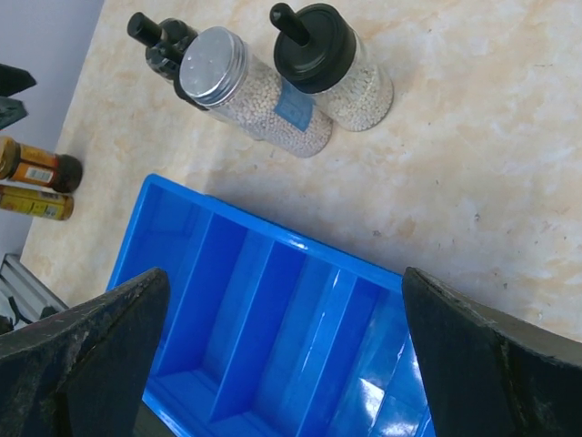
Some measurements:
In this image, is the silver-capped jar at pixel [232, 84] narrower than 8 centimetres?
yes
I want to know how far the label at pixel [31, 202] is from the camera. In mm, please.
603 millimetres
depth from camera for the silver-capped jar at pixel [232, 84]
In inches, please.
11.3 inches
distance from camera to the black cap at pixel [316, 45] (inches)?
11.4 inches
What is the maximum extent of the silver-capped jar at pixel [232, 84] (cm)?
15.2 centimetres
